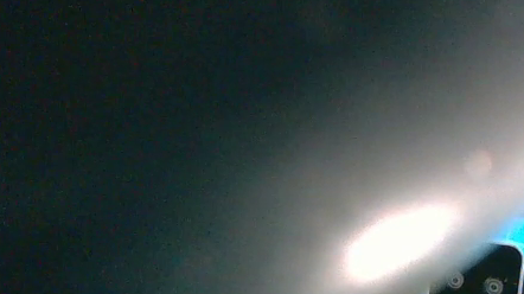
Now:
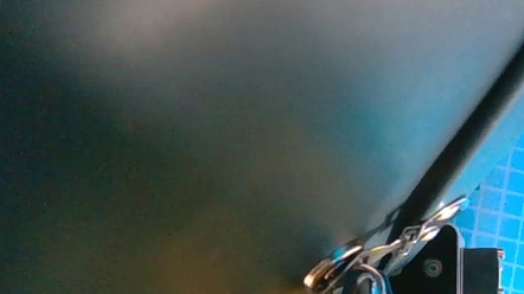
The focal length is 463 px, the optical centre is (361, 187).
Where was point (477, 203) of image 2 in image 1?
hidden
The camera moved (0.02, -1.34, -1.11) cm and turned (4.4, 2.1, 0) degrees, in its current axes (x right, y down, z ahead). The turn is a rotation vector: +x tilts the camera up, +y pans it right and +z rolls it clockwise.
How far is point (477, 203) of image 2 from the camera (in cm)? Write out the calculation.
Same point in image 1: hidden, so can't triangulate
Depth: about 73.6 cm
